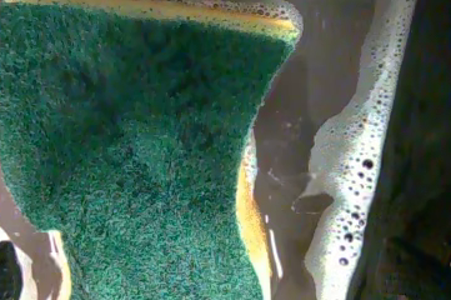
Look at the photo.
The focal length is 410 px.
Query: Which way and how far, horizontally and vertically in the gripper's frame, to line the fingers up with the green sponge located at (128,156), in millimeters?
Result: left 16 / up 23
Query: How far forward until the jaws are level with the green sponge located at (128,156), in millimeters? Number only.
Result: 9
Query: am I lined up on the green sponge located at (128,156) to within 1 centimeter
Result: No.
